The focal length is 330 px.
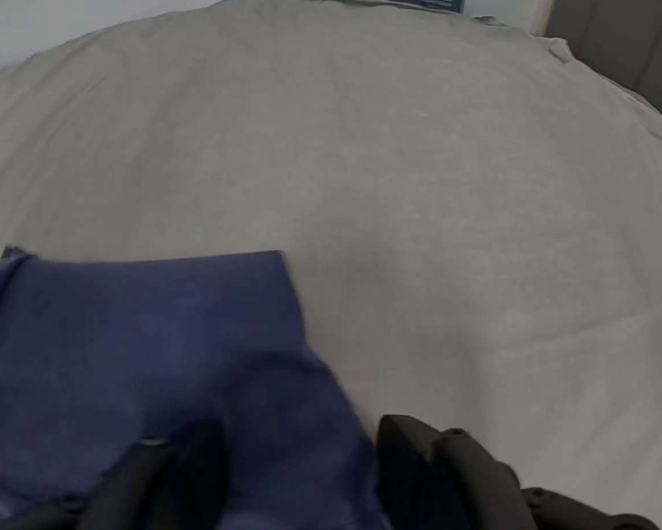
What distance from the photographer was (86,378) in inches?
4.24

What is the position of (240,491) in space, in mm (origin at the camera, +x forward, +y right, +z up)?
(98, -32, -83)

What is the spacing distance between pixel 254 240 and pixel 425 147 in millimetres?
124

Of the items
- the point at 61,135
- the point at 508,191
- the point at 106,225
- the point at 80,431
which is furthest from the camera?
the point at 61,135

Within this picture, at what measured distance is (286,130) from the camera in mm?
196

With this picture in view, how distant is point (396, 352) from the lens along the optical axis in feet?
0.407

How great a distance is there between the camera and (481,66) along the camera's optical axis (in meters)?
0.297

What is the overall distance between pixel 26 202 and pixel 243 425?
0.693 feet

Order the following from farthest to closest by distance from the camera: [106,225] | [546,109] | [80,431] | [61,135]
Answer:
[546,109], [61,135], [106,225], [80,431]

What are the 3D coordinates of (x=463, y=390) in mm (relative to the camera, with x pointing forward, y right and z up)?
(117, 53, -49)

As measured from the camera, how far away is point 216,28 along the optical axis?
1.156 feet

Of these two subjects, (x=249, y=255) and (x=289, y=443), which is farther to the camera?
(x=249, y=255)

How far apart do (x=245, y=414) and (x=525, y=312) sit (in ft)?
0.430

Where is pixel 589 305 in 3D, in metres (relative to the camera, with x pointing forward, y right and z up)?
(0.139, 0.139, -0.020)

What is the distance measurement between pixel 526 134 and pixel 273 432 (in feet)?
0.876

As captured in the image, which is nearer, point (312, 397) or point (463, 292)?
point (312, 397)

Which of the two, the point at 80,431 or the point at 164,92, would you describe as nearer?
the point at 80,431

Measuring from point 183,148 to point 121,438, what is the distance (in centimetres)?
16.7

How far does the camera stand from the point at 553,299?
0.140 meters

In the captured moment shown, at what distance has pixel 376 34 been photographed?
0.336 meters

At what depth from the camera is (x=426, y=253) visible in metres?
0.150

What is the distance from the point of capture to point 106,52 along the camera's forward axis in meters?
0.332

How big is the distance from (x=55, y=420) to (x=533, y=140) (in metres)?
0.344
